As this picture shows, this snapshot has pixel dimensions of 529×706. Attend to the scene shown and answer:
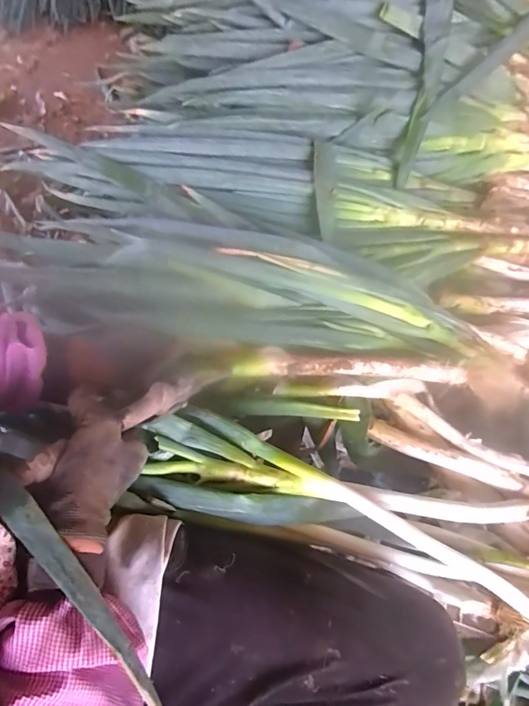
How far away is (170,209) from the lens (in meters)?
0.620

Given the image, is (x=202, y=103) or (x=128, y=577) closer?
(x=128, y=577)

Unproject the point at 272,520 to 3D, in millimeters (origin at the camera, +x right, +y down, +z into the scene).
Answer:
(4, 182, 433)

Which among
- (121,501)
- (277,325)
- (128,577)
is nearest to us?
(128,577)

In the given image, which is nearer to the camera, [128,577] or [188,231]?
[128,577]

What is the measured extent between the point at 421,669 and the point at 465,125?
2.555 ft

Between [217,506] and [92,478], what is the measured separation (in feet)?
0.529

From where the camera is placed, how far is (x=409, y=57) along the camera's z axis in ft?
2.601

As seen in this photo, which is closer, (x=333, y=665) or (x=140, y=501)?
(x=333, y=665)

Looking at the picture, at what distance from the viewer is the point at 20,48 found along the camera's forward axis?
1.731 metres

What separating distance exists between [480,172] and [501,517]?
0.595 meters

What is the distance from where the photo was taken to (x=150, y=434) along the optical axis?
43.8cm

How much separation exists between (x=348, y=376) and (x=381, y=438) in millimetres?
89

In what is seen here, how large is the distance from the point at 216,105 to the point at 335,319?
421mm

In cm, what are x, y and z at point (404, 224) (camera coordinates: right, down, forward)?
(19.9, -17.8, 71.3)

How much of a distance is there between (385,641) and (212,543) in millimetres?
170

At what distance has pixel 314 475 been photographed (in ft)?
1.492

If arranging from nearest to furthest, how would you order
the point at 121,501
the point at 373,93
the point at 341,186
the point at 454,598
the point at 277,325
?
the point at 121,501
the point at 454,598
the point at 277,325
the point at 341,186
the point at 373,93

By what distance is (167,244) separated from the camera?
0.598m

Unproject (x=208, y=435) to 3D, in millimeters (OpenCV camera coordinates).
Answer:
(-67, 98, 458)

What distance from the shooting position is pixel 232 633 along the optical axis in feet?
1.148

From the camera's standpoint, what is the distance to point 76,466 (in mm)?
298

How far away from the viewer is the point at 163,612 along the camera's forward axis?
339mm
